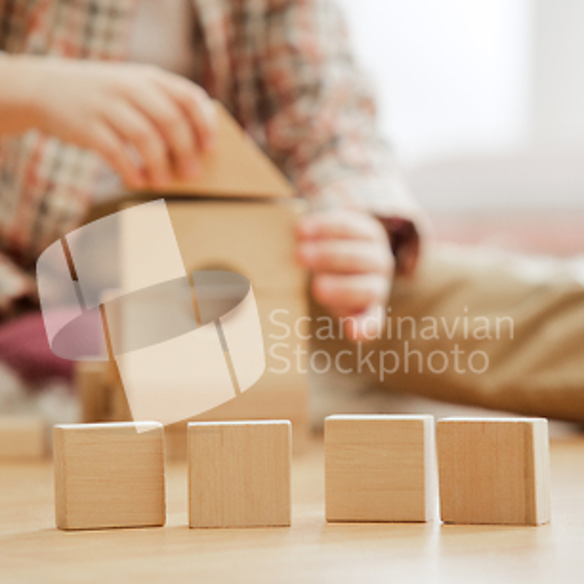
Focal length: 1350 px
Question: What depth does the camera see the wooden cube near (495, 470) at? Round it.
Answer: roughly 48 centimeters

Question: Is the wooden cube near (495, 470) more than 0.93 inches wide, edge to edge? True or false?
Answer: true

